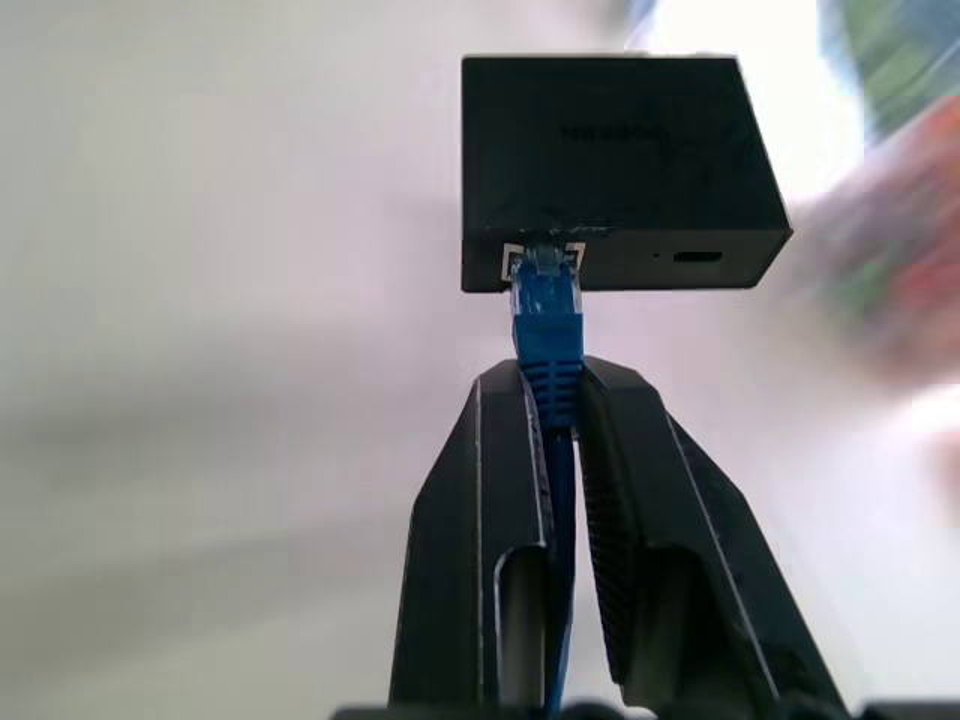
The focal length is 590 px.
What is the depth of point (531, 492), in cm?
6.6
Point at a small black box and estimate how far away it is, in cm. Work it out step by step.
Position in the image: (615, 167)
Edges: (463, 174), (772, 171)
Apparent size = √((772 − 463)² + (174 − 171)²) = 309 px
Actual size ≈ 5.5 cm
Distance = focal length × actual size / apparent size = 590 × 5.5 / 309 = 10.5 cm
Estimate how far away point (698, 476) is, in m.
0.068
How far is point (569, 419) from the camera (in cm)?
9.2
